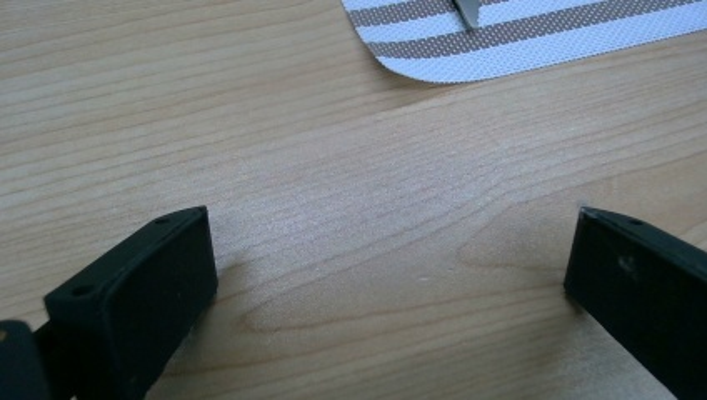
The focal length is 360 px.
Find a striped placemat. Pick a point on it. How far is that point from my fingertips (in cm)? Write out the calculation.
Where the fingertips would meet: pixel (384, 224), depth: about 11.4 cm
Striped placemat: pixel (536, 34), depth: about 13.7 cm
Forward = object depth - fingertip depth = 13.7 - 11.4 = 2.3 cm
Right of the fingertips: about 6.0 cm
Down from the fingertips: about -7.1 cm
Distance = sqrt(forward^2 + right^2 + down^2) = sqrt(2.3^2 + 6.0^2 + (-7.1)^2) = 9.6 cm
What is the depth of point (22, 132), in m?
0.118
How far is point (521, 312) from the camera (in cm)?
9.3
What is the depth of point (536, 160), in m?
0.113
